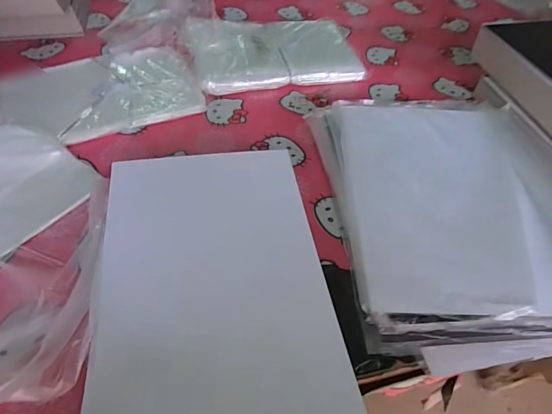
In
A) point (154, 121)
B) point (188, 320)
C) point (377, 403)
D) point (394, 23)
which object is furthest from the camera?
point (377, 403)

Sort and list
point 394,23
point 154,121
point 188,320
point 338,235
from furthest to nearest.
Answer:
1. point 394,23
2. point 154,121
3. point 338,235
4. point 188,320

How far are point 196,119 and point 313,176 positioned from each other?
0.243 meters

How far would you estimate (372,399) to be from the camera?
1.170 meters

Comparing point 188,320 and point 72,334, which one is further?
point 188,320

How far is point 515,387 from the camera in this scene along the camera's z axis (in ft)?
4.089

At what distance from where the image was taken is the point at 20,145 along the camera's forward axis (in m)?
0.602

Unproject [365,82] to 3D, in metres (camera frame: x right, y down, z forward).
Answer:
(0.182, -0.252, 0.795)

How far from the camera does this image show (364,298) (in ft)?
1.440

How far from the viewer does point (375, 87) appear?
79.3 centimetres

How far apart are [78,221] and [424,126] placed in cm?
54.4

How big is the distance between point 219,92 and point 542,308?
1.980ft

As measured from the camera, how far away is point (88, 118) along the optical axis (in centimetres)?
65.8

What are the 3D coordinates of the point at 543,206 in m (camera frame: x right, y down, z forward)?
(0.367, -0.001, 0.538)

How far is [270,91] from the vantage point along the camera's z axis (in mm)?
764

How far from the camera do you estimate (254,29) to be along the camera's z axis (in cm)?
84.9

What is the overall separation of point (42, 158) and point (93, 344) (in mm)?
347

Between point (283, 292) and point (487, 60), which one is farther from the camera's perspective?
point (487, 60)

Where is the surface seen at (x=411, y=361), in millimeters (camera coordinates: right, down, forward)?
(150, 170, 432)

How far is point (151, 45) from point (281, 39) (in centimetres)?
27.3

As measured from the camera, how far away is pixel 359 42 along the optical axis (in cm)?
92.0

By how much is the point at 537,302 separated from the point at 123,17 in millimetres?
984

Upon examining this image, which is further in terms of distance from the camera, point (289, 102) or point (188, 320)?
point (289, 102)
